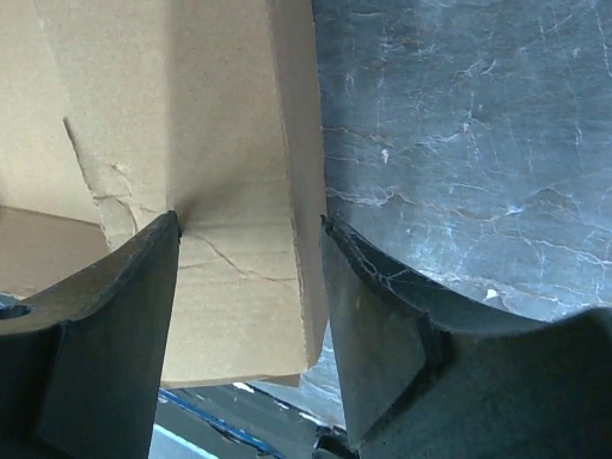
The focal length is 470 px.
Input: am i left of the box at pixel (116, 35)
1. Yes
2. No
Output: 2.
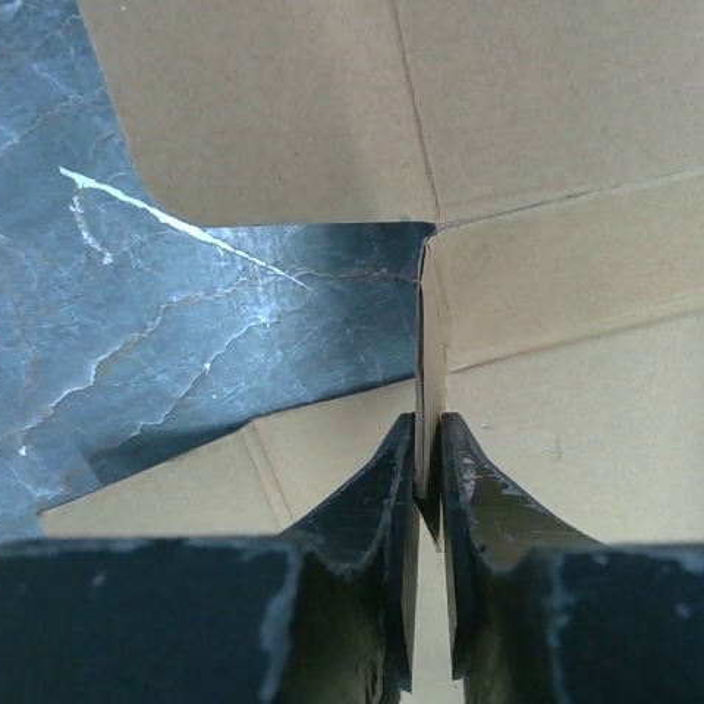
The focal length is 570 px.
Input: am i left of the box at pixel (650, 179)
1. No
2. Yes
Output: 2.
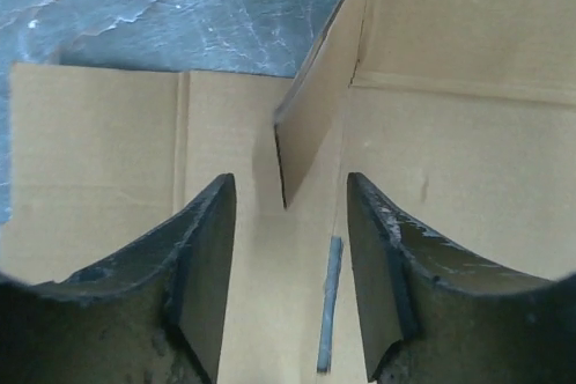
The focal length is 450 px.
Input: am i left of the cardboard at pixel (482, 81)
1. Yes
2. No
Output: 1.
